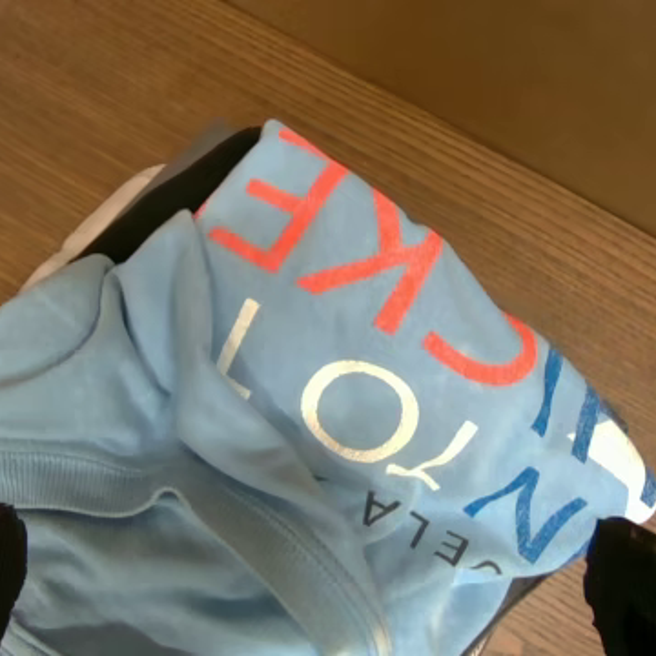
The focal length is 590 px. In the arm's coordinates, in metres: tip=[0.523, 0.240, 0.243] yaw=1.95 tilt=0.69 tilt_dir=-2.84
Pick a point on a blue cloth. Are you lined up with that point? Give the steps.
Blue cloth: pixel (294, 447)
Going straight down, the gripper lands at: (286, 504)
Error right in the image ≈ 0.002 m
Error up in the image ≈ 0.018 m
Image right, in the arm's axes = (cos(yaw), sin(yaw)) = (cos(1.95), sin(1.95)) = (-0.370, 0.929)
Image up, in the arm's axes = (-sin(yaw), cos(yaw)) = (-0.929, -0.370)
Move = error right × image right + error up × image up = 0.002 × (-0.370, 0.929) + 0.018 × (-0.929, -0.370) = (-0.017, -0.005) m
Goal = tip + move = (0.523, 0.240) + (-0.017, -0.005) = (0.506, 0.235) m
Length of the move = √((-0.017)² + (-0.005)²) = 0.018 m
Lined up (within 0.02 m)? 0.018 < 0.02, so yes
